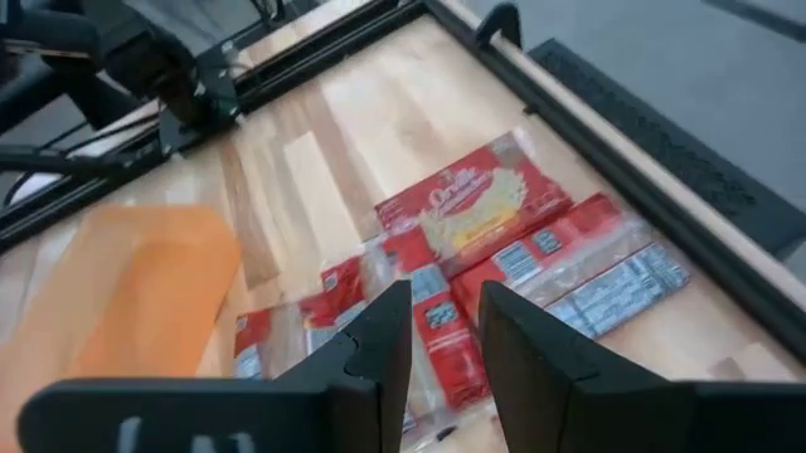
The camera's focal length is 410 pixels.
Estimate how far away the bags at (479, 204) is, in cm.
38.5
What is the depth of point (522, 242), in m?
0.35
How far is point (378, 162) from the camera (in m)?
0.47
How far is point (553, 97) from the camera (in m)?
0.43
